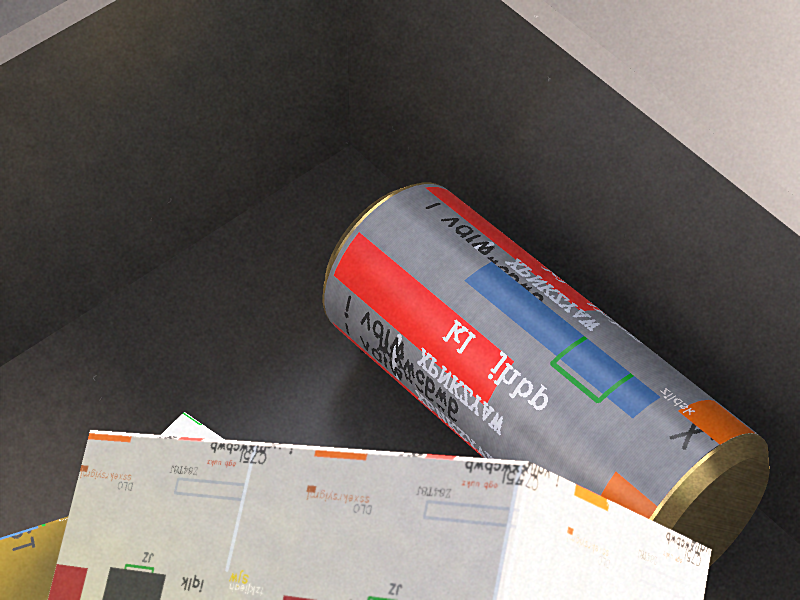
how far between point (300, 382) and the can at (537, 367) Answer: 10.0 cm
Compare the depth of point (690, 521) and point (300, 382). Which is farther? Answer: The more distant is point (300, 382).
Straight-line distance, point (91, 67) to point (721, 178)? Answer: approx 17.7 cm
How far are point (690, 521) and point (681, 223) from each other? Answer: That's roughly 7.9 cm.
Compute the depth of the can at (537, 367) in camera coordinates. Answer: Around 50.2 cm.
